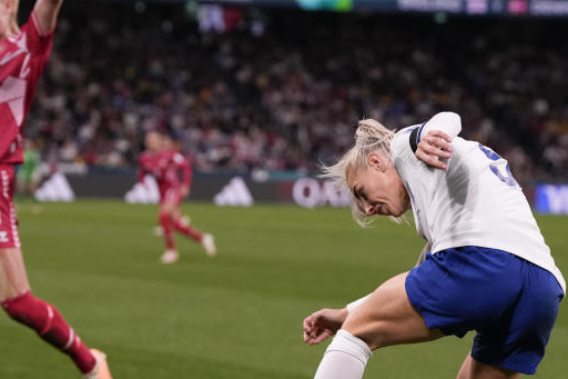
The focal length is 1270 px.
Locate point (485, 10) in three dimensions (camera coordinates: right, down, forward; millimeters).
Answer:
(7473, -6639, 48368)

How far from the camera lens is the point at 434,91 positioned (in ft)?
169

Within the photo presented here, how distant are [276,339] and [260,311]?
82.6 inches

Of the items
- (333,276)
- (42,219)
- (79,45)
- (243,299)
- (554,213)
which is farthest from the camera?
(79,45)

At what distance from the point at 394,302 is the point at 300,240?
20.3 metres

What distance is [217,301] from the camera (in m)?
14.2

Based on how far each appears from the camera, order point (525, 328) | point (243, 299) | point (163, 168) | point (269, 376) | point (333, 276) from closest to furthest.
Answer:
point (525, 328), point (269, 376), point (243, 299), point (333, 276), point (163, 168)

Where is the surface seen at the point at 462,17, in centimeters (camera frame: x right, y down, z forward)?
(747, -723, 5460)

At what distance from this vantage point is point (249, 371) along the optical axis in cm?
941

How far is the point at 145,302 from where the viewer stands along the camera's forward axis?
45.4 ft

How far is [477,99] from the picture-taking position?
170ft

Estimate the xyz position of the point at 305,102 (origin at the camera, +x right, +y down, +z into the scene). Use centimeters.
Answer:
(83, -335, 4971)

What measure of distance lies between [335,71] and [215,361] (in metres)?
42.2

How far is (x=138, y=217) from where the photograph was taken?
3155 centimetres

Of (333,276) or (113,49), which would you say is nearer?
(333,276)

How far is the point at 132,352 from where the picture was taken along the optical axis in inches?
399

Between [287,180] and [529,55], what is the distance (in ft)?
54.1

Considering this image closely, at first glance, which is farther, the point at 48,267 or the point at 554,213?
the point at 554,213

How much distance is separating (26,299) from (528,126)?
44822 mm

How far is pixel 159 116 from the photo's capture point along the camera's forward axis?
4664cm

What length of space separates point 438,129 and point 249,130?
4307cm

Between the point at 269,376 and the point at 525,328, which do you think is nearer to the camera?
the point at 525,328

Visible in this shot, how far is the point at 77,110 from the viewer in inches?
1808
